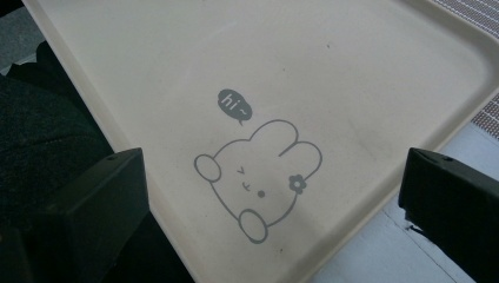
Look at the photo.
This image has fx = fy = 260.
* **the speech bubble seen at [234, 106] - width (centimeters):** 1.8
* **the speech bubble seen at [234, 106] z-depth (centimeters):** 18.8
